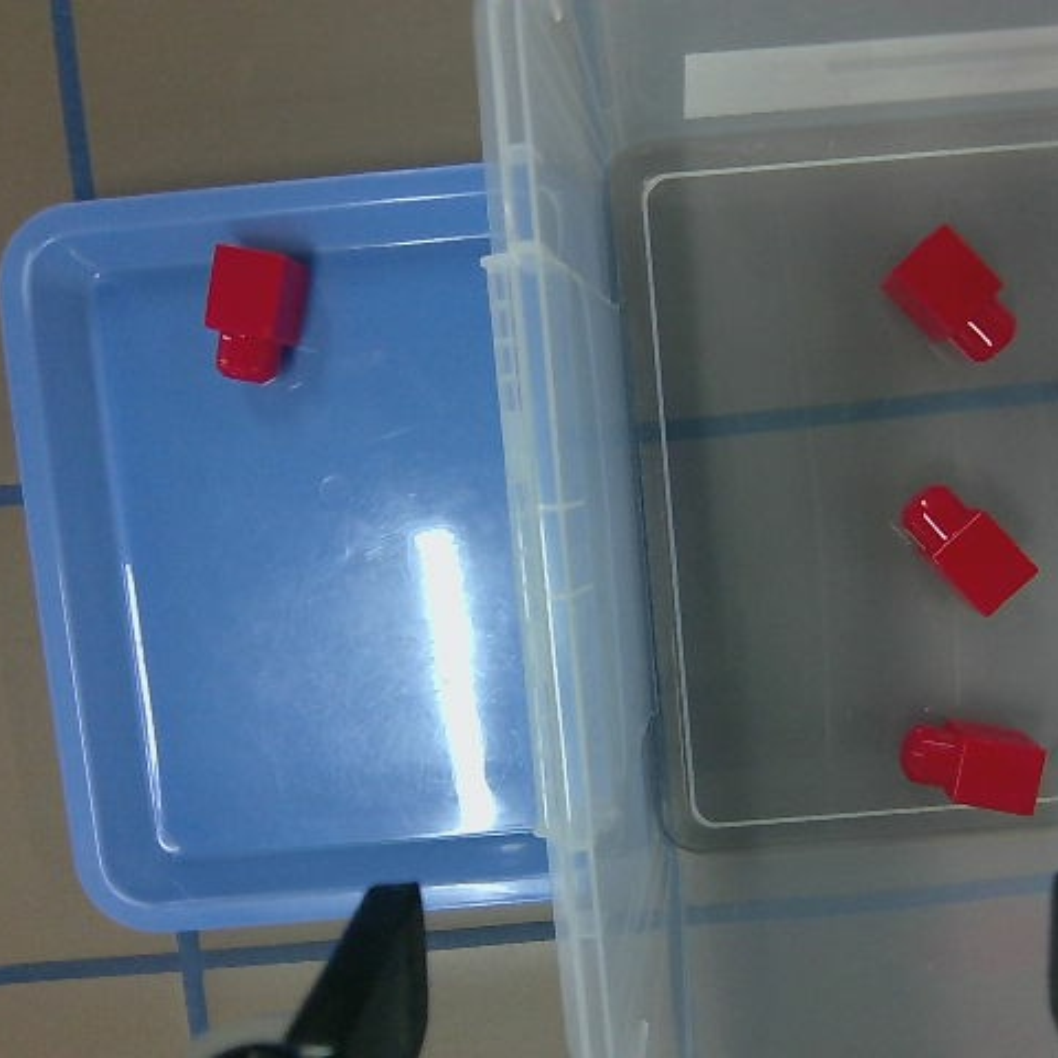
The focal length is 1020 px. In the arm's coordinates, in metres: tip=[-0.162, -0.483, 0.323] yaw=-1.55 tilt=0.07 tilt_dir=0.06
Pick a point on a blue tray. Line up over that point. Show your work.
Blue tray: pixel (276, 563)
Where the gripper would land: (686, 625)
Offset right in the image ≈ -0.195 m
Offset up in the image ≈ 0.035 m
Image right, in the arm's axes = (cos(yaw), sin(yaw)) = (cos(-1.55), sin(-1.55)) = (0.021, -1.000)
Image up, in the arm's axes = (-sin(yaw), cos(yaw)) = (1.000, 0.021)
Move = offset right × image right + offset up × image up = -0.195 × (0.021, -1.000) + 0.035 × (1.000, 0.021) = (0.031, 0.196) m
Target = tip + move = (-0.162, -0.483) + (0.031, 0.196) = (-0.131, -0.287) m
Distance to move = √(0.031² + 0.196²) = 0.198 m
Already lined up (within 0.02 m)? 0.198 ≥ 0.02, so no
